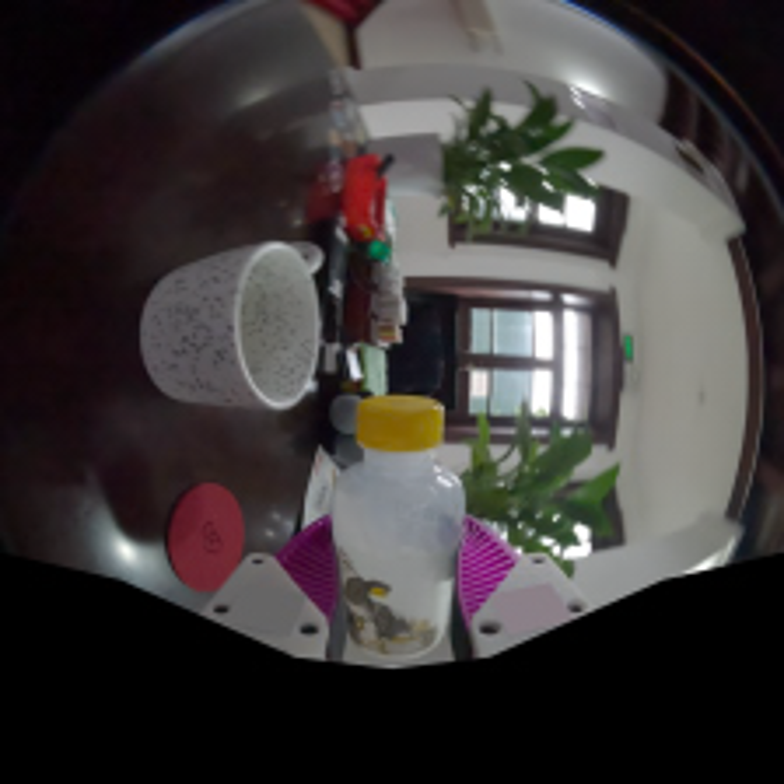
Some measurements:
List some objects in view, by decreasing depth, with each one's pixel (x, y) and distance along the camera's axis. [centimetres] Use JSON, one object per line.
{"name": "green potted plant", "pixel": [523, 491], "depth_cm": 55.5}
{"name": "white paper card", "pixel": [323, 474], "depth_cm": 41.1}
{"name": "red round coaster", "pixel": [208, 526], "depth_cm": 17.9}
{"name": "white speckled mug", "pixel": [236, 327], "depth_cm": 11.3}

